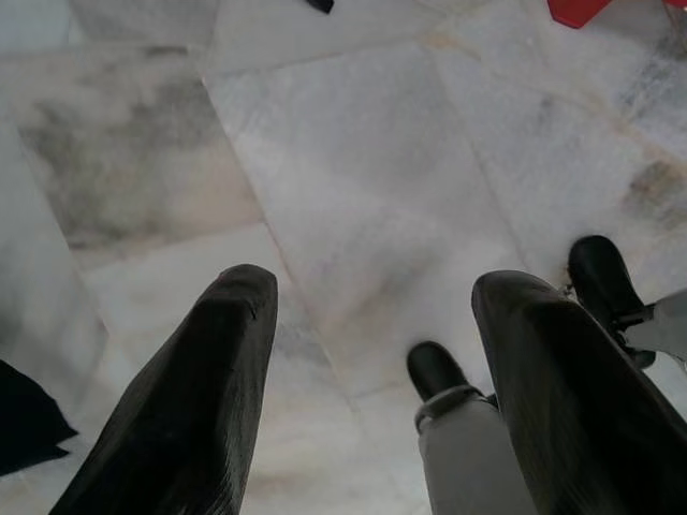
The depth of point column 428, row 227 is 63.6 centimetres.
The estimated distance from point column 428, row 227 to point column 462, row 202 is 6.0 centimetres.
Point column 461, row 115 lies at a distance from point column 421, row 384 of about 38.6 centimetres.
